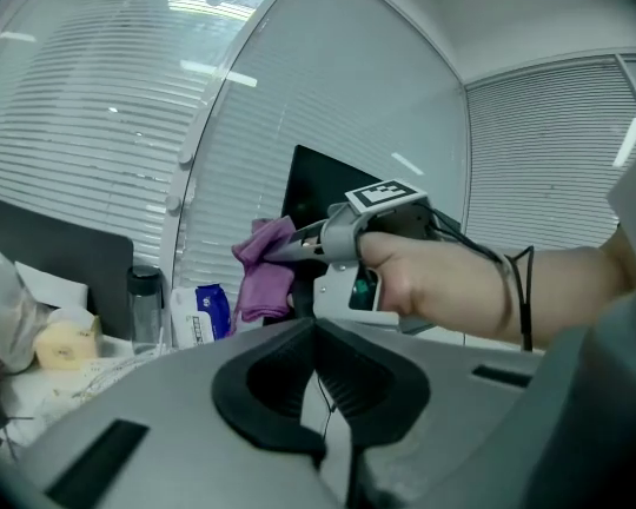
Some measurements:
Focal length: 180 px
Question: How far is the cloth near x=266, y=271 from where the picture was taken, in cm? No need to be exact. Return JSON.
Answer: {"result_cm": 21}

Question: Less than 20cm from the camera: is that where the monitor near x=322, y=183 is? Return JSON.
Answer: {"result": false}

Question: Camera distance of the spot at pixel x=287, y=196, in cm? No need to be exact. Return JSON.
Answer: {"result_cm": 25}

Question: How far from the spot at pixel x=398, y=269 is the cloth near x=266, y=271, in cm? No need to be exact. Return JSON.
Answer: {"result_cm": 14}

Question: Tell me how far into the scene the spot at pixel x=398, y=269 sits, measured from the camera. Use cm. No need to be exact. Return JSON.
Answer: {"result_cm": 13}

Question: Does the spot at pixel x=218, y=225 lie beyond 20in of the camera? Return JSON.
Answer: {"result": false}

